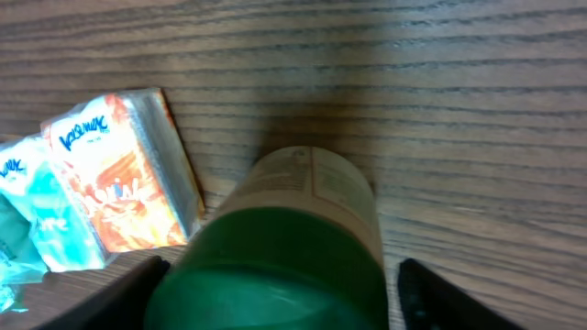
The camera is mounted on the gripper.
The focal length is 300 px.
1. As the camera sees it, on which side, left or right, is the pocket tissue pack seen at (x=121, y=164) free to be touched without a sideways swipe also catching the green bottle seen at (x=278, y=270)?
a. left
b. right
a
2. Considering only the green bottle seen at (x=278, y=270) and the pocket tissue pack, is the pocket tissue pack in the foreground or the background?
a. the foreground
b. the background
b
3. If a tag for the gripper must sit beside it facing away from the pocket tissue pack, should it go on the gripper's left or right side?
a. right
b. left
a
4. In a camera coordinate system whose z axis points into the scene, would the green bottle seen at (x=278, y=270) sit at a lower z than the pocket tissue pack?
a. yes
b. no
a
5. A point one quarter of the way from the teal foil packet seen at (x=66, y=241) toward the green bottle seen at (x=278, y=270) lies on which side of the teal foil packet seen at (x=66, y=241), right or left?
a. right
b. left
a
6. If a level laser beam moves downward across the image from its top, which of the pocket tissue pack or the green bottle seen at (x=278, y=270) does it cross first?
a. the green bottle
b. the pocket tissue pack
b
